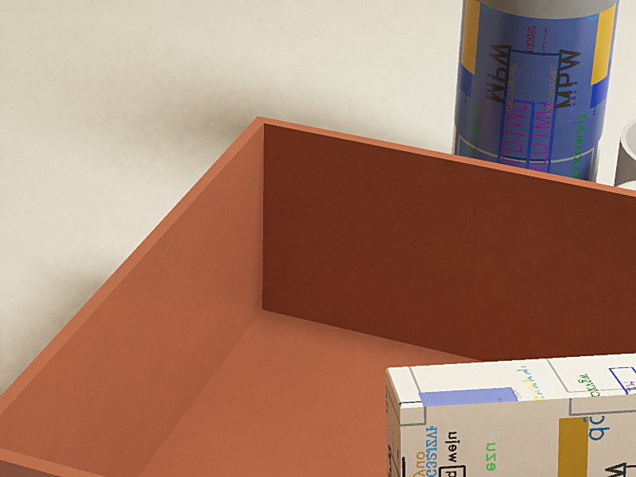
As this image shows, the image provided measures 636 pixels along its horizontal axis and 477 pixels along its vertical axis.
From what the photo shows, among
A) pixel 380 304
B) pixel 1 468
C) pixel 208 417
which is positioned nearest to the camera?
pixel 1 468

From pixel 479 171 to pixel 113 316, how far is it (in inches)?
8.27

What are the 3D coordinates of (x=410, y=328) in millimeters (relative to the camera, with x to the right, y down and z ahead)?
(50, 49, 890)

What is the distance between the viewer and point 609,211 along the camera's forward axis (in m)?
0.812

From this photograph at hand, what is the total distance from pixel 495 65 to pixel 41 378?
362mm

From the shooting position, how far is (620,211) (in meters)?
0.810

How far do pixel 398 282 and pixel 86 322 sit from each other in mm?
227

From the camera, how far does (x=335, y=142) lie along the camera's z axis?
2.788ft

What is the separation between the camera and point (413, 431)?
62.1 cm

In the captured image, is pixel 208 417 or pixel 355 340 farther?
pixel 355 340

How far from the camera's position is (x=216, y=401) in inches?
33.35

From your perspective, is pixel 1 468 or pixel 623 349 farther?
pixel 623 349

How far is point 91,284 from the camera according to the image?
0.944 metres

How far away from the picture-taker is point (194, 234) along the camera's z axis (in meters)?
0.799

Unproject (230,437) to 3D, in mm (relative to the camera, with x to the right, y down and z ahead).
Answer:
(-43, 99, 822)

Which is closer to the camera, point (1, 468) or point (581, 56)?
point (1, 468)

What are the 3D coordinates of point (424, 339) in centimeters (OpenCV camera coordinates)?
(5.8, 5.4, 89.0)

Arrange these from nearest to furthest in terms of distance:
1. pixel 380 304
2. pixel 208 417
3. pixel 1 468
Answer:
pixel 1 468 → pixel 208 417 → pixel 380 304

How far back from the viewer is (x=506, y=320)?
865mm

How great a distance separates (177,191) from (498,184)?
277 mm

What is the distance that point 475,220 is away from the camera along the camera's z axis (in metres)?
0.842

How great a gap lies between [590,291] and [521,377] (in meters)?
0.207

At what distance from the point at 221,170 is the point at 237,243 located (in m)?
0.057
